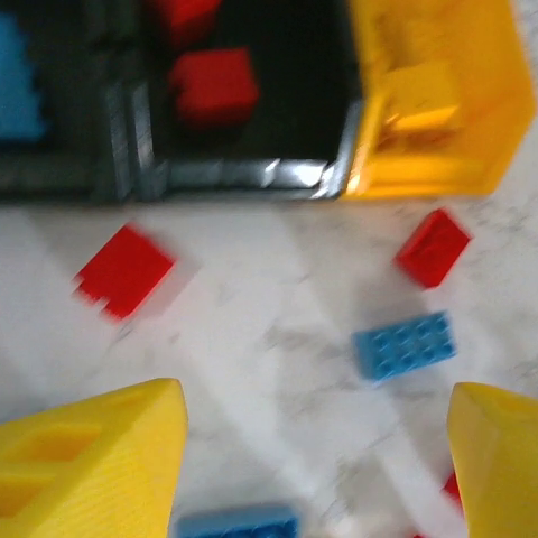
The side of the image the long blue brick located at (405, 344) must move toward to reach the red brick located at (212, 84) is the left.
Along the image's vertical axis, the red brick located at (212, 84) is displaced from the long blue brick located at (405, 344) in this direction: up.
